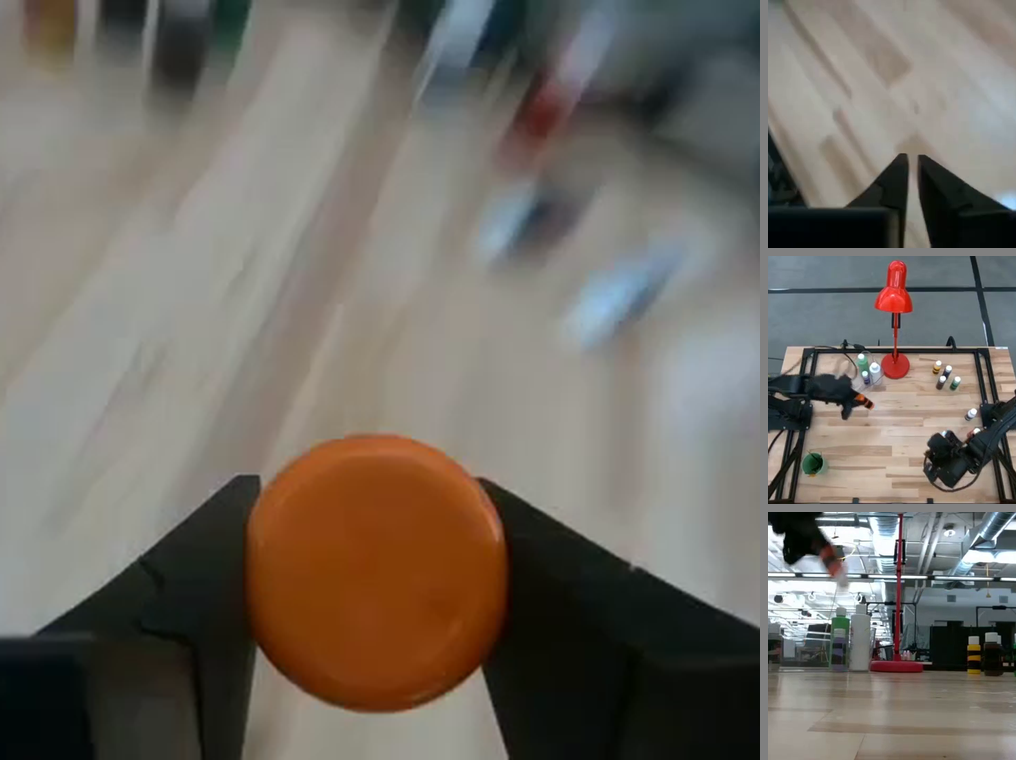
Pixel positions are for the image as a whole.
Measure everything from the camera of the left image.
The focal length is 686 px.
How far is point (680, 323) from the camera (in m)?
0.510
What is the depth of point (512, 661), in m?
0.084
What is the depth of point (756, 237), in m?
0.607
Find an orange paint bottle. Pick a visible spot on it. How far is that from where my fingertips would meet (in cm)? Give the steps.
Where the fingertips would meet: pixel (377, 506), depth: about 11.0 cm
Orange paint bottle: pixel (377, 570), depth: about 7.9 cm
Ahead = object depth - fingertip depth = 7.9 - 11.0 = -3.1 cm
Right of the fingertips: about -0.3 cm
Down from the fingertips: about 0.2 cm
Total distance = sqrt(ahead^2 + right^2 + down^2) = sqrt((-3.1)^2 + (-0.3)^2 + 0.2^2) = 3.1 cm
